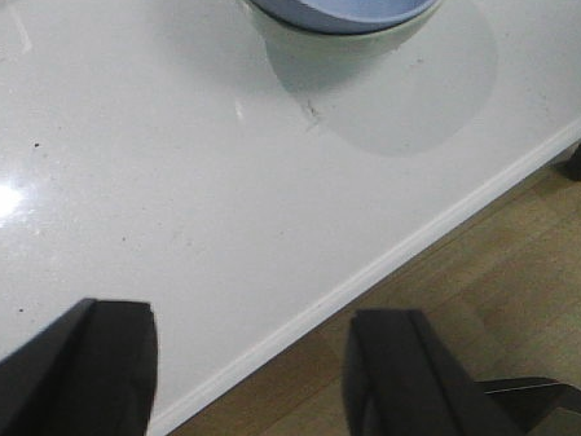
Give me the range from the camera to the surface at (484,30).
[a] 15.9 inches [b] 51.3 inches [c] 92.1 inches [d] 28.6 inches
[a] 15.9 inches
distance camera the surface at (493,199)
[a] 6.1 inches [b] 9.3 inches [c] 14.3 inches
[c] 14.3 inches
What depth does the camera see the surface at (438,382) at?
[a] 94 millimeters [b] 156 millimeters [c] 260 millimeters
[a] 94 millimeters
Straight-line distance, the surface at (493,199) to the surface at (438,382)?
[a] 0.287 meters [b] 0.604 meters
[a] 0.287 meters
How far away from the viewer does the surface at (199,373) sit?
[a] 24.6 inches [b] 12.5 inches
[b] 12.5 inches
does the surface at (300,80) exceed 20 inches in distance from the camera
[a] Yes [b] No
[b] No
